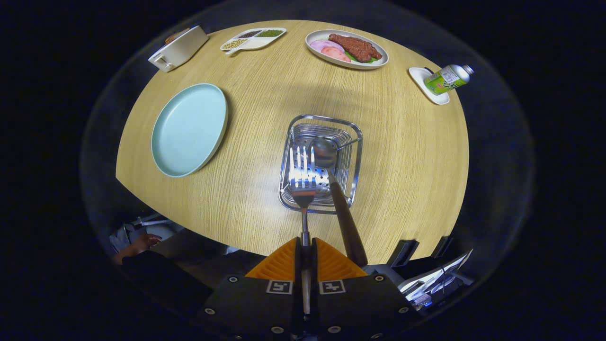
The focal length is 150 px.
**Question:** Where along the depth axis is the pale blue plate near x=190, y=129, counting from the camera in centimeters?
**Answer:** From where the picture was taken, the pale blue plate near x=190, y=129 is about 22.8cm away.

**Question:** please estimate depth for the surface at x=356, y=147
Measure in centimeters.
**Answer:** The estimated depth of the surface at x=356, y=147 from the camera is 24.8cm.

**Question:** Estimate the distance from the camera to the surface at x=285, y=231. Measure in centimeters.
**Answer:** Relative to the camera, the surface at x=285, y=231 sits at a depth of 25.6cm.

**Question:** How far back from the lens is the surface at x=387, y=104 in centimeters?
**Answer:** The surface at x=387, y=104 has a depth from the camera of 24.4cm.

**Question:** Quick one: depth of the surface at x=264, y=77 in centimeters?
**Answer:** The distance from the camera to the surface at x=264, y=77 is 23.6cm.

**Question:** Quick one: depth of the surface at x=327, y=227 in centimeters?
**Answer:** From the lens, the surface at x=327, y=227 is about 25.5cm away.

**Question:** How far back from the lens is the surface at x=405, y=126 in centimeters?
**Answer:** In camera coordinates, the surface at x=405, y=126 has a depth of 24.7cm.

